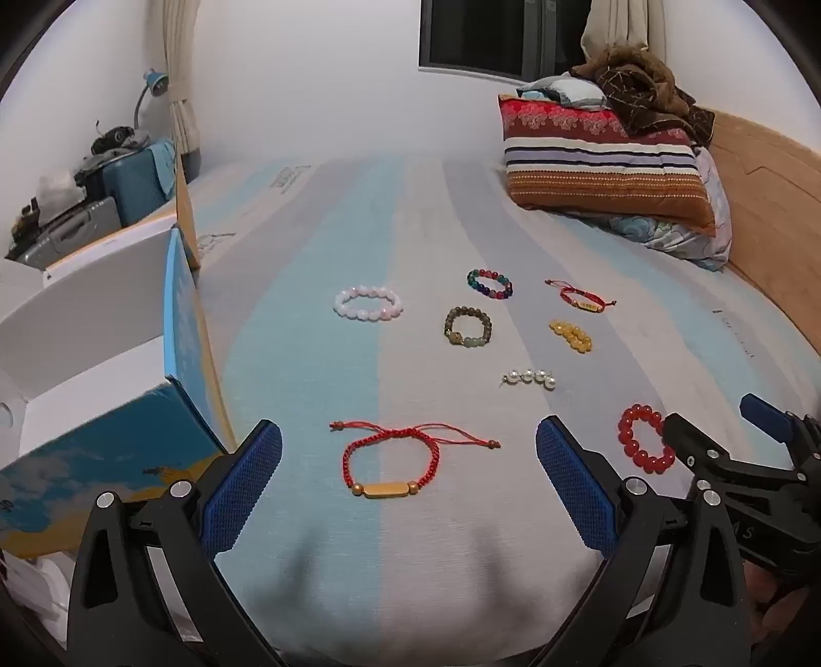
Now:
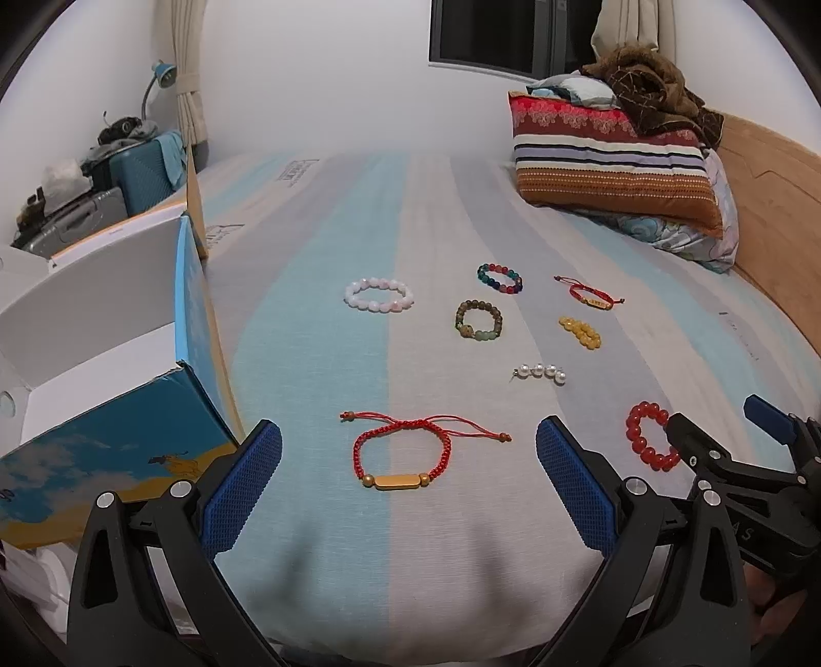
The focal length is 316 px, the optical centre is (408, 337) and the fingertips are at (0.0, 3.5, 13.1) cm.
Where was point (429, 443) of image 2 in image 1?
[418, 452]
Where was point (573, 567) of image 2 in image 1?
[571, 569]
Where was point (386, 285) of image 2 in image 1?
[375, 293]
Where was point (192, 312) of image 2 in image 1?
[181, 324]
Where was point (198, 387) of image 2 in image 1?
[187, 401]
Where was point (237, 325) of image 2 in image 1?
[228, 335]
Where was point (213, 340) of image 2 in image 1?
[204, 351]
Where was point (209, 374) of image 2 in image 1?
[199, 387]
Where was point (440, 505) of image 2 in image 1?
[431, 510]
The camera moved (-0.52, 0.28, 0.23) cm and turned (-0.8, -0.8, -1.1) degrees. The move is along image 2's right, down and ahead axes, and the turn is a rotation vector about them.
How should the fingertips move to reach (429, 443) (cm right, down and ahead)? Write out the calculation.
Match in image 1: (418, 452)
Lens distortion: small
With the camera's turn undone = (418, 452) rotated by (0.8, 0.8, 1.1) degrees = (420, 447)
Shift in x = 420 - 429 = -9 px, too small to triangulate
Depth ~ 21.7 cm
Right of the camera ~ 1.5 cm
Down from the camera ~ 7.6 cm
Offset = (right, down, depth) - fingertips = (1.5, 7.6, 21.7) - (0.0, 3.5, 13.1) = (1.5, 4.1, 8.6) cm
Would the fingertips close on that exact spot? no
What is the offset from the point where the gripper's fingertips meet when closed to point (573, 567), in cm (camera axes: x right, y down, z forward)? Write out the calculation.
Match in image 1: (571, 569)
Lens distortion: too large to triangulate
Depth ~ 14.1 cm
Right of the camera ~ 10.6 cm
Down from the camera ~ 14.8 cm
Offset = (right, down, depth) - fingertips = (10.6, 14.8, 14.1) - (0.0, 3.5, 13.1) = (10.6, 11.3, 1.0) cm
Would the fingertips close on that exact spot? no
